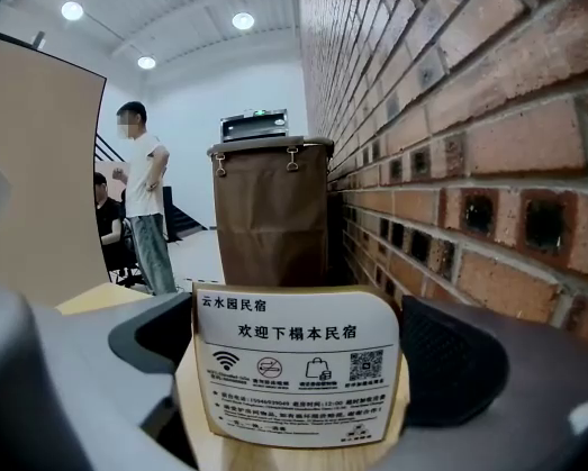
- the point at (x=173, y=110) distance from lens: 354 cm
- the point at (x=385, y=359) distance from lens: 7 cm
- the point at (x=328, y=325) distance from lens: 8 cm
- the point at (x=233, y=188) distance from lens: 49 cm
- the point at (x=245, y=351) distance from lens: 8 cm
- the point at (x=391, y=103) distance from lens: 23 cm
